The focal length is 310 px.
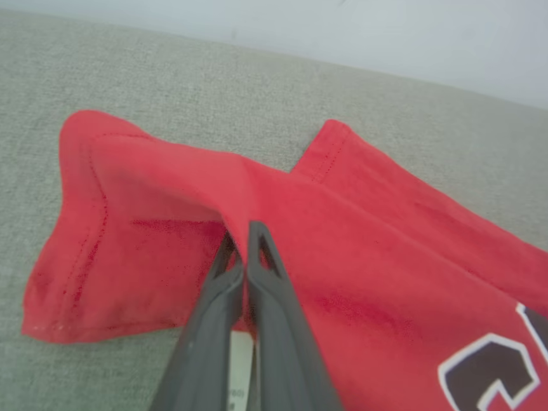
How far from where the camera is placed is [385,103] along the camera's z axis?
24.9cm

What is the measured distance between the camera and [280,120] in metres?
0.200

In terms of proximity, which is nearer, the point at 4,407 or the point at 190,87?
the point at 4,407

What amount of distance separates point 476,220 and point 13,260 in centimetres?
24.2

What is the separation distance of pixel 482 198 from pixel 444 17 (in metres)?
0.298

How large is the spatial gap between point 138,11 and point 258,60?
23.0 centimetres

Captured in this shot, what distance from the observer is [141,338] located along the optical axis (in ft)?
0.378

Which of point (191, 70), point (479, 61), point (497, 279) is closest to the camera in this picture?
point (497, 279)

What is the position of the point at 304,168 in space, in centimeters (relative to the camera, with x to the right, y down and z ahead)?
(1.7, -2.1, 18.4)

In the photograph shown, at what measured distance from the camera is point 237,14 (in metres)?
0.381

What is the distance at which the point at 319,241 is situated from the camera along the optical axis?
0.495 feet

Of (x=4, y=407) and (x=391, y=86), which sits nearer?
(x=4, y=407)

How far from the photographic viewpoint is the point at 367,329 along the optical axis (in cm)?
14.0

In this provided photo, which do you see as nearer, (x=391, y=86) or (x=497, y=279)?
(x=497, y=279)

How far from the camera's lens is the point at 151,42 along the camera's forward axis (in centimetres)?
20.8

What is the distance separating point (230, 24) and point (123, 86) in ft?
0.869

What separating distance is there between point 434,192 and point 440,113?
0.315 ft

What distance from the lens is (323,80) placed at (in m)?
0.243

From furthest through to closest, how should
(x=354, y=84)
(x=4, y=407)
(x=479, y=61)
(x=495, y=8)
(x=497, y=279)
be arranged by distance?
1. (x=479, y=61)
2. (x=495, y=8)
3. (x=354, y=84)
4. (x=497, y=279)
5. (x=4, y=407)

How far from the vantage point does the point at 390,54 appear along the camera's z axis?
0.443 metres

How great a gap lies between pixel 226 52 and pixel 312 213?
14.4 cm

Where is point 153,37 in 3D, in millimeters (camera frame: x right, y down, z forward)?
(-83, -116, 212)

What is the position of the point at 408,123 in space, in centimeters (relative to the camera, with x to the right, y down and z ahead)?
(9.8, -6.0, 24.3)
